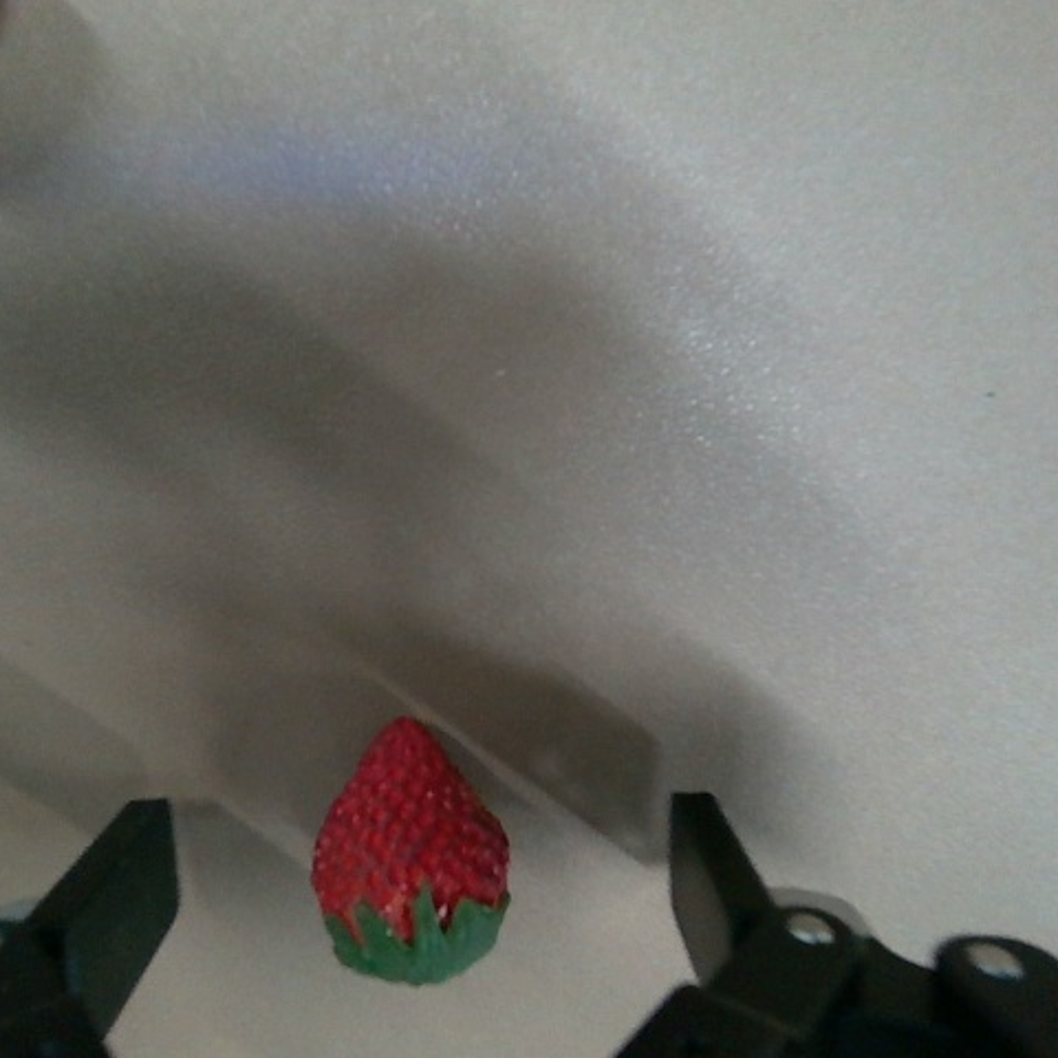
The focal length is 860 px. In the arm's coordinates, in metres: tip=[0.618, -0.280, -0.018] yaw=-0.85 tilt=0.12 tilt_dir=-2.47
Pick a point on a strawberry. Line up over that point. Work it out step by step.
Strawberry: pixel (411, 847)
Where the gripper would land: (425, 842)
Error right in the image ≈ 0.000 m
Error up in the image ≈ 0.020 m
Image right, in the arm's axes = (cos(yaw), sin(yaw)) = (cos(-0.85), sin(-0.85)) = (0.660, -0.751)
Image up, in the arm's axes = (-sin(yaw), cos(yaw)) = (0.751, 0.660)
Move = error right * image right + error up * image up = 0.000 * (0.660, -0.751) + 0.020 * (0.751, 0.660) = (0.015, 0.013) m
Target = tip + move = (0.618, -0.280) + (0.015, 0.013) = (0.633, -0.267) m
Distance to move = sqrt(0.015^2 + 0.013^2) = 0.01985 m
Lined up before the move (within 0.02 m)? 0.01985 < 0.02, so yes
